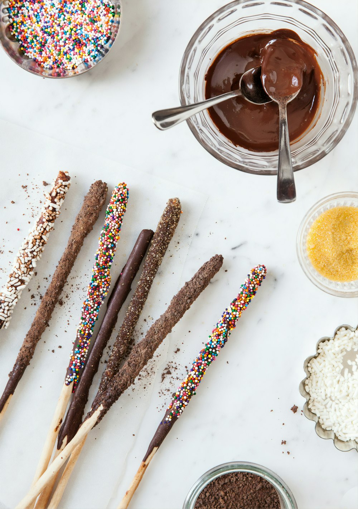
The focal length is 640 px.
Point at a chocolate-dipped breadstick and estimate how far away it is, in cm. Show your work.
Position in the image: (88, 313)
Edges: (35, 480), (125, 185)
Apparent size = √((125 - 35)² + (480 - 185)²) = 308 px
Physical size ≈ 23.6 cm
Distance from the camera = focal length × physical size / apparent size = 640 × 23.6 / 308 = 49.0 cm
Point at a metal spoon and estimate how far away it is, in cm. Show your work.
Position in the image: (187, 111)
Edges: (154, 122), (261, 84)
Apparent size = √((261 - 154)² + (122 - 84)²) = 114 px
Physical size ≈ 7.6 cm
Distance from the camera = focal length × physical size / apparent size = 640 × 7.6 / 114 = 42.7 cm
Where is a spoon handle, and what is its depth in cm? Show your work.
Position in the image: (285, 162)
Edges: (282, 101), (286, 202)
Apparent size = √((286 - 282)² + (202 - 101)²) = 101 px
Physical size ≈ 6.6 cm
Distance from the camera = focal length × physical size / apparent size = 640 × 6.6 / 101 = 41.8 cm
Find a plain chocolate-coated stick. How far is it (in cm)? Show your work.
Position in the image: (102, 338)
Edges: (60, 448), (145, 229)
Apparent size = √((145 - 60)² + (448 - 229)²) = 235 px
Physical size ≈ 18.1 cm
Distance from the camera = focal length × physical size / apparent size = 640 × 18.1 / 235 = 49.3 cm
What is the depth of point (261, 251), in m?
0.505
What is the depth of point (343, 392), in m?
0.496
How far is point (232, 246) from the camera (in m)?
0.505
